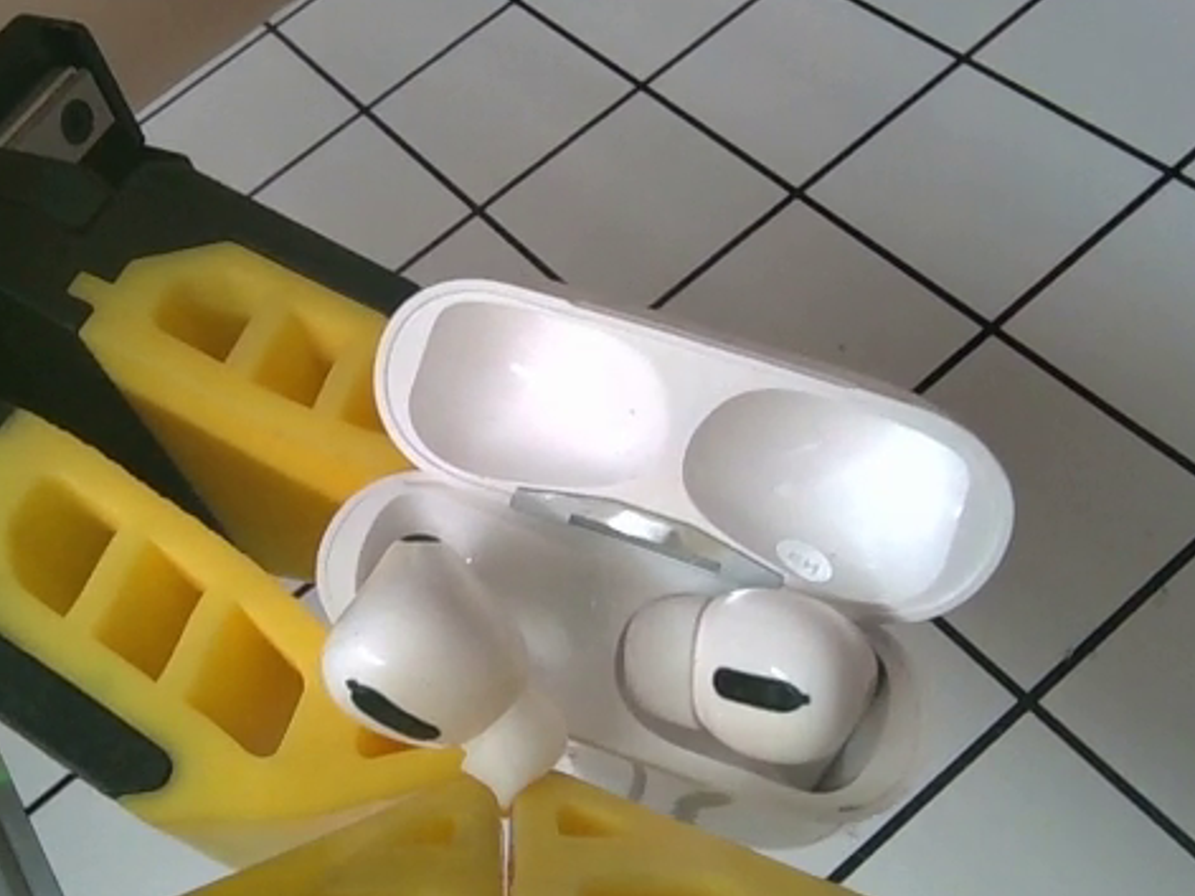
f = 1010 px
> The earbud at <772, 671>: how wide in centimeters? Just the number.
1.4
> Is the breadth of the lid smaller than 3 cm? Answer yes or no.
yes
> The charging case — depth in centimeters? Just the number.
9.6
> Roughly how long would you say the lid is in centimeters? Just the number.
6.0
